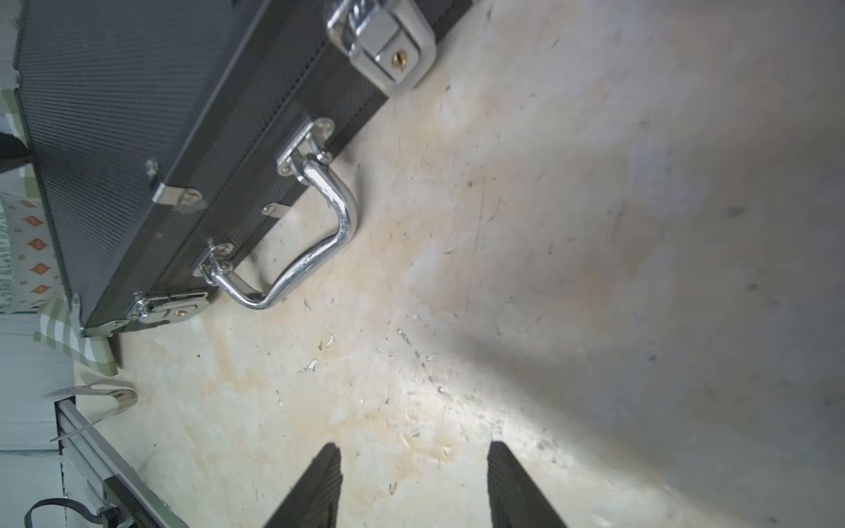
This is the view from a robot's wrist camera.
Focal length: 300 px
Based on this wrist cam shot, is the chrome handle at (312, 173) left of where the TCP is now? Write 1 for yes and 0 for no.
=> 1
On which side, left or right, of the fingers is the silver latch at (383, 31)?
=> left
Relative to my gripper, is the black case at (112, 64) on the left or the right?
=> left
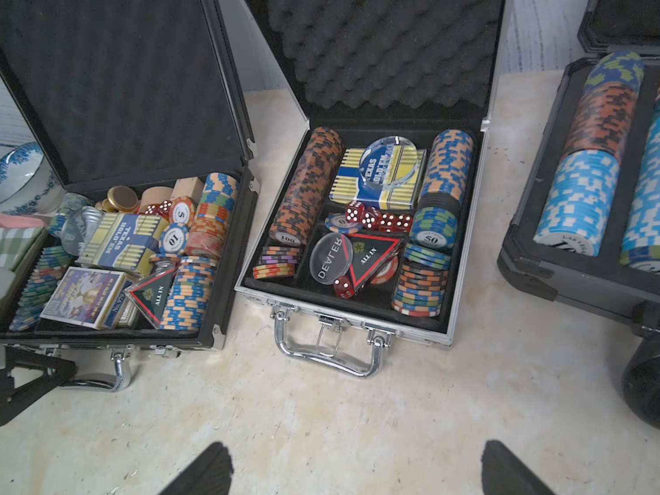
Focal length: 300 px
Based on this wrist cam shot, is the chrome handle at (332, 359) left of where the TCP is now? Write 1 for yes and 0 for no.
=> 1
